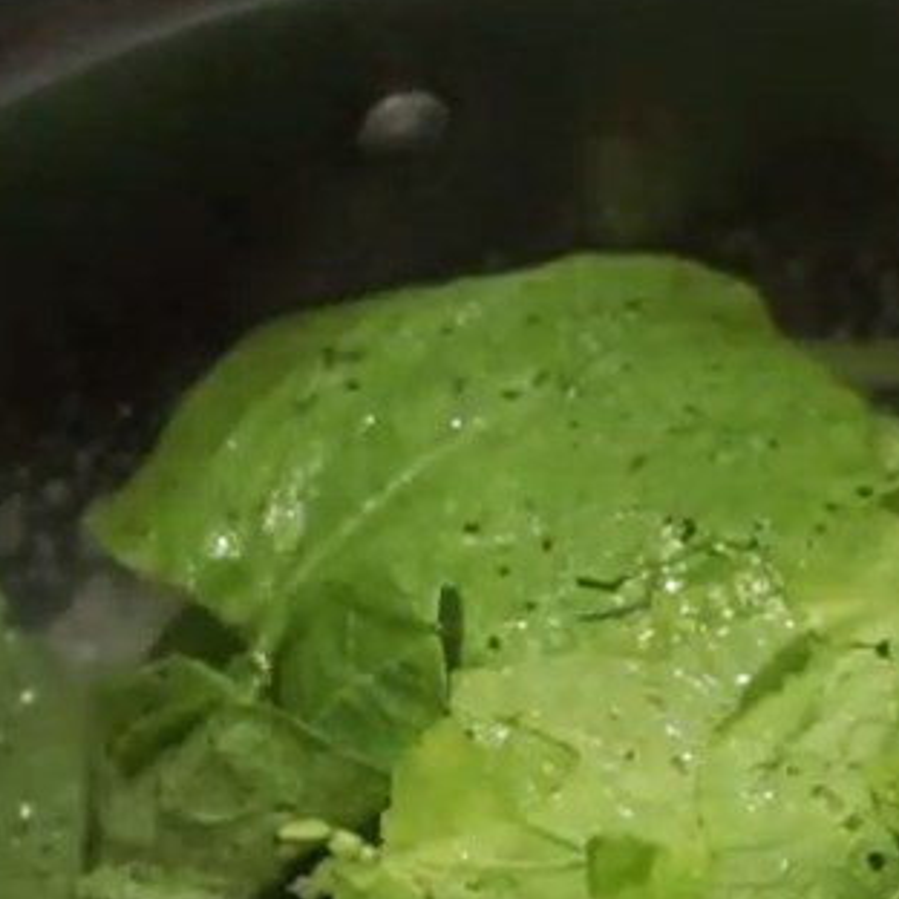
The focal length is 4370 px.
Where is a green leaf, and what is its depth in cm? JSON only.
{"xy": [502, 459], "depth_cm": 52.2}
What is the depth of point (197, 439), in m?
0.537
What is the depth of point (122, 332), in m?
0.561
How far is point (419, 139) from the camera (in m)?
0.557
